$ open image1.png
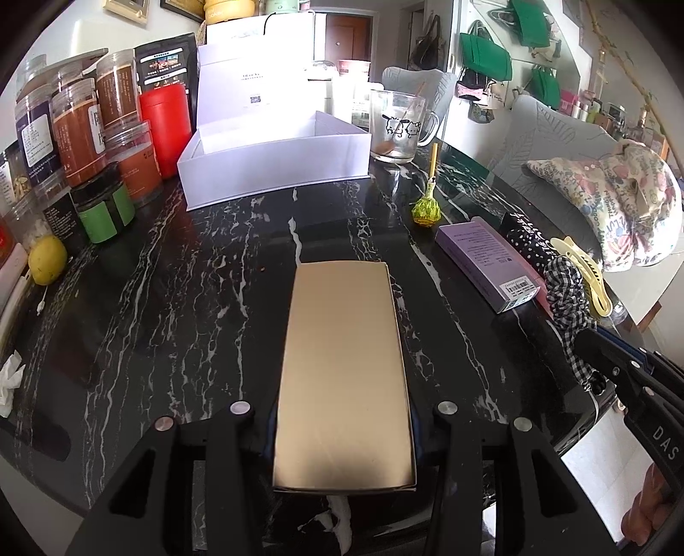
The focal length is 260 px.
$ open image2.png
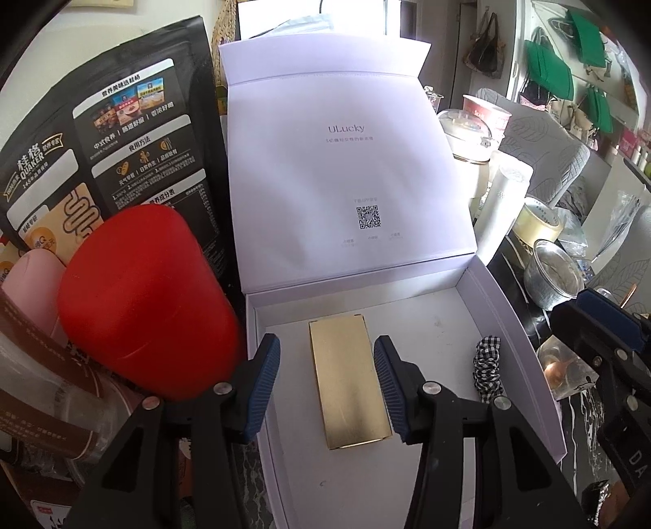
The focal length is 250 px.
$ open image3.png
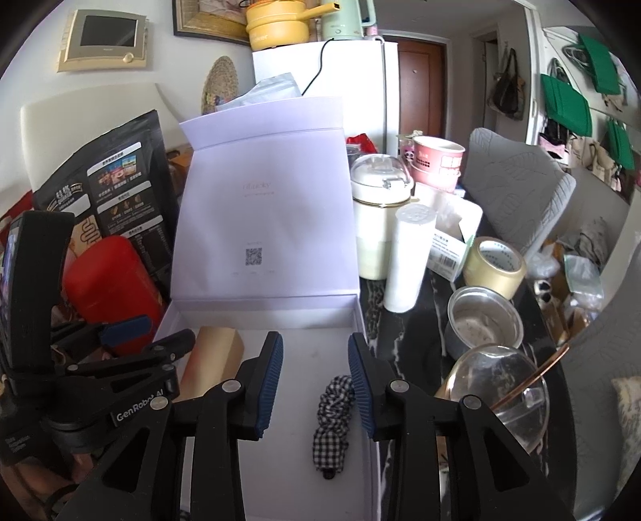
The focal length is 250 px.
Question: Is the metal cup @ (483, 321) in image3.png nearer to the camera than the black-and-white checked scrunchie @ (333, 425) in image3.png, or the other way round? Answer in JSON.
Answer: {"result": "black-and-white checked scrunchie"}

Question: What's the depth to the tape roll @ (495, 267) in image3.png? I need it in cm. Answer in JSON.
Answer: {"result_cm": 27.6}

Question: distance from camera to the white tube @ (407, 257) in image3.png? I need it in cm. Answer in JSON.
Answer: {"result_cm": 24.8}

